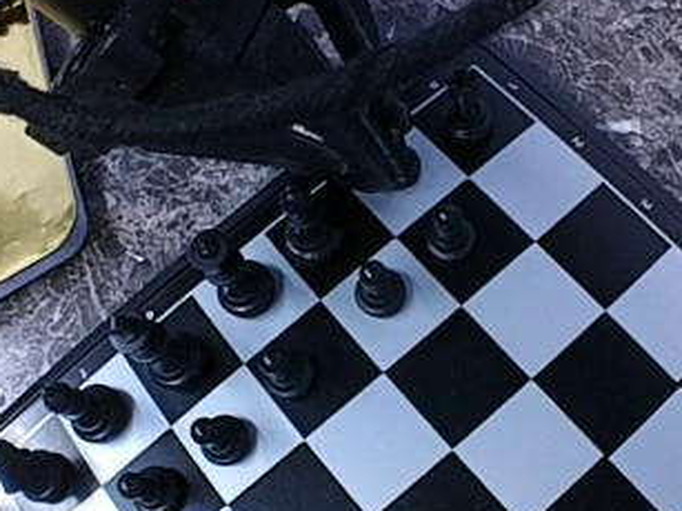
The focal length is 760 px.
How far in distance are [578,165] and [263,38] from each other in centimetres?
11.9

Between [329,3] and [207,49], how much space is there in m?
0.055

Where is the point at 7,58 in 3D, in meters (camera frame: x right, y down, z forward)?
(-0.162, -0.093, 0.337)

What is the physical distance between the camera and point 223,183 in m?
0.286

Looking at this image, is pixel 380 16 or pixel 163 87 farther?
pixel 380 16

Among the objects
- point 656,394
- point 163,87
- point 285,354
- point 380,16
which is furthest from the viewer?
point 380,16

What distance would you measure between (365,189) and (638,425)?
11.5cm

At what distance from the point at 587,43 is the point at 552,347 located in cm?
12.9

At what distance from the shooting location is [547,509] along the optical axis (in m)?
0.204

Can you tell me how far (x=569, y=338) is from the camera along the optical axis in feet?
0.727

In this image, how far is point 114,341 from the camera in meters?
0.235

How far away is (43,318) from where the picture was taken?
28.1cm

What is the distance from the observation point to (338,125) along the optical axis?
21.4cm

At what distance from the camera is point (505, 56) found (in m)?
0.263

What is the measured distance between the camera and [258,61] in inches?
6.97

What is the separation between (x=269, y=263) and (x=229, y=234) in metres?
0.019

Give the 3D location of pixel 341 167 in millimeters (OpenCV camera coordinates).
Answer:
(0, -27, 238)

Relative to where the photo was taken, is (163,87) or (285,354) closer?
(163,87)

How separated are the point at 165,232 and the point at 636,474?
7.32 inches

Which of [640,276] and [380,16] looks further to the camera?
[380,16]

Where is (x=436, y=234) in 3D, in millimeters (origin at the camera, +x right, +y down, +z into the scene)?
(30, -7, 234)

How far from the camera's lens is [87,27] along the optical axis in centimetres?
18.3

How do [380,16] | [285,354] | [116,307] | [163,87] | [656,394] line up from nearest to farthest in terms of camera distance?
[163,87] → [656,394] → [285,354] → [116,307] → [380,16]
